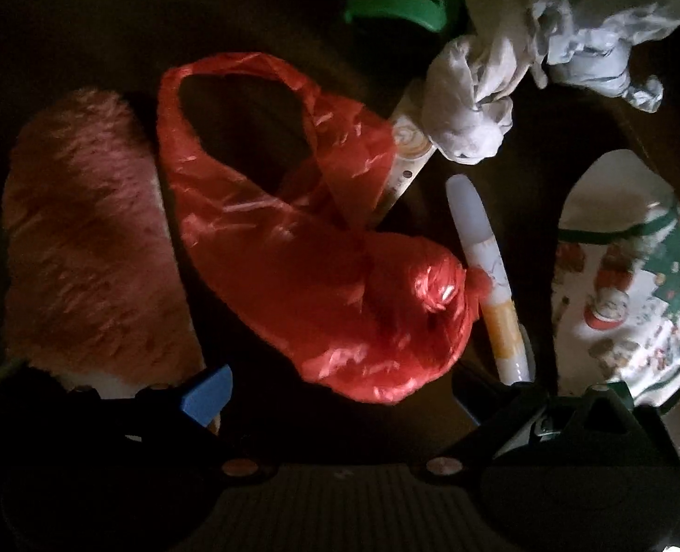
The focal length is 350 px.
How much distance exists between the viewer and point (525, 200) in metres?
0.163

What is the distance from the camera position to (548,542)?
34 millimetres

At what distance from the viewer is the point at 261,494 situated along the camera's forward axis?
5.2 cm

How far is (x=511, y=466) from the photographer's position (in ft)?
0.182

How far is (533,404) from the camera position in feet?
0.259

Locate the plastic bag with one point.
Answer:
(300, 261)

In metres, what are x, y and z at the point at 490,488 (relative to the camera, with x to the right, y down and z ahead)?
(0.027, 0.038, 0.050)

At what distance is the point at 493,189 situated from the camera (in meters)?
0.165

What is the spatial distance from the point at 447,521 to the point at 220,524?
1.43 inches

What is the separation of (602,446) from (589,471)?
0.43 inches

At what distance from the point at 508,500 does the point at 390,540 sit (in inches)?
0.87

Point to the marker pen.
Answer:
(499, 285)

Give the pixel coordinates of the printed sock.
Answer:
(626, 288)

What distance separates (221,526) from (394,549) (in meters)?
0.027

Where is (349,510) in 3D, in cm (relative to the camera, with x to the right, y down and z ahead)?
(0.1, 3.9, 4.8)

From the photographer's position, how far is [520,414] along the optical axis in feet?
0.250

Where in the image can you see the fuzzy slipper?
(86, 241)

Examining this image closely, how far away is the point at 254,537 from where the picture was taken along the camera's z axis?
41 mm
